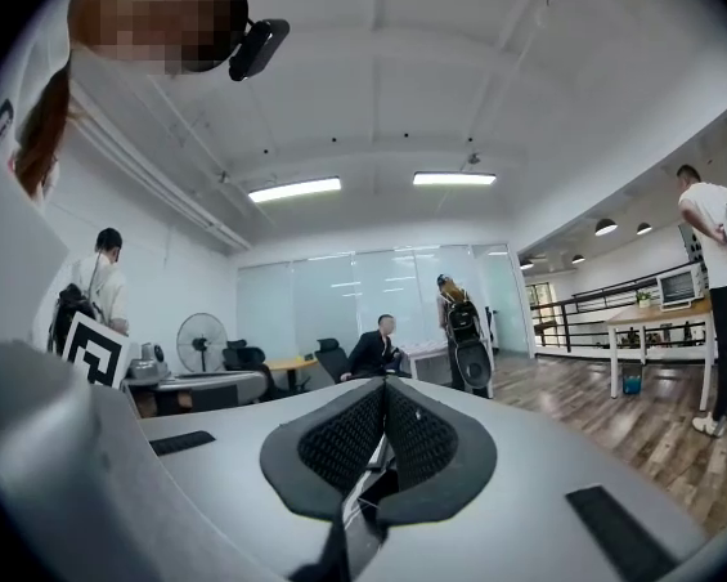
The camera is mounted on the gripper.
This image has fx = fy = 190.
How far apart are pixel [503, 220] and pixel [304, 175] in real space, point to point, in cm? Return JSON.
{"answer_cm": 395.3}

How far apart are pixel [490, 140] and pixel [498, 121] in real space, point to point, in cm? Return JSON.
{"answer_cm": 38.5}

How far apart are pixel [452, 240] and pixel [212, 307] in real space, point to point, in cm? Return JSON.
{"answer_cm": 438.4}

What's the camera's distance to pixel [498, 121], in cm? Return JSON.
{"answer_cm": 190.1}

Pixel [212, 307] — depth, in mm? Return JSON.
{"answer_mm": 2933}

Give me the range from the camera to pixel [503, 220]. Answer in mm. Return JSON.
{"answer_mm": 3278}

